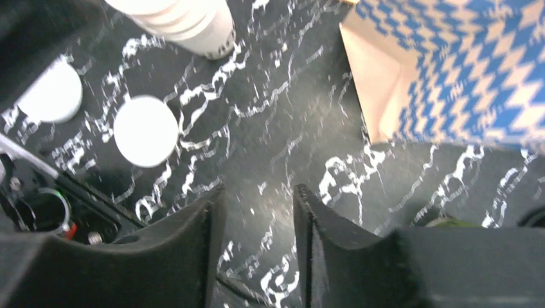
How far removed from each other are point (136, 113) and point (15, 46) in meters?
0.272

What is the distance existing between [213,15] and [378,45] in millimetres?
165

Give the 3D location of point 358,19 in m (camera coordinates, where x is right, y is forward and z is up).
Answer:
(0.079, 0.253, 0.126)

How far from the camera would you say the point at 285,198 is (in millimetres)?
368

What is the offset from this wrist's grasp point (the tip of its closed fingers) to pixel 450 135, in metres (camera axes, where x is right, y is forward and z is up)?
(0.109, 0.008, 0.030)

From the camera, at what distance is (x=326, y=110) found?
35.6 centimetres

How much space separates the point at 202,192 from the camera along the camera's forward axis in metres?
0.383

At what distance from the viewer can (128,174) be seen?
0.396 m

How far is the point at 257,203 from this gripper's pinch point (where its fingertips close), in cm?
22.9

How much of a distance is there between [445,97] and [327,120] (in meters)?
0.178

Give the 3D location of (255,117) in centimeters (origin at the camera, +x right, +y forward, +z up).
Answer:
(-2.3, 36.8, 5.2)

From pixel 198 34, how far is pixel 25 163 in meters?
0.344

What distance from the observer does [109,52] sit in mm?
389

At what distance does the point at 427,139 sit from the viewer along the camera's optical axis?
7.34 inches

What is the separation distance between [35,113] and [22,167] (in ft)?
0.285

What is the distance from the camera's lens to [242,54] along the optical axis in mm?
365

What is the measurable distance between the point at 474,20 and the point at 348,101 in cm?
19.2

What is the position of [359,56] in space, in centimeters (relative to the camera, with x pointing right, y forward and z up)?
(10.1, 32.3, 11.6)

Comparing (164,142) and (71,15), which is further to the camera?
(164,142)

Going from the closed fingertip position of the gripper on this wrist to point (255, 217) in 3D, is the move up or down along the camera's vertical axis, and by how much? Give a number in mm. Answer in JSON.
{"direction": "down", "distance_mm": 64}

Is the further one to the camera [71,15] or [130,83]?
[130,83]

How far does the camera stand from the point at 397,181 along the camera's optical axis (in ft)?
1.144

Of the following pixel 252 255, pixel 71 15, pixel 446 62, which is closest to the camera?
pixel 71 15

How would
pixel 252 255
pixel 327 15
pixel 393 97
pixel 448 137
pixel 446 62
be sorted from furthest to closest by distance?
pixel 252 255, pixel 327 15, pixel 393 97, pixel 446 62, pixel 448 137

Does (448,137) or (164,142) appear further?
(164,142)

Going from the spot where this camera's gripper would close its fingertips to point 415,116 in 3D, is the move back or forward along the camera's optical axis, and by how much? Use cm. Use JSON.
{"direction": "forward", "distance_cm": 6.7}

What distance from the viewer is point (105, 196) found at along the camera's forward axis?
0.402 metres
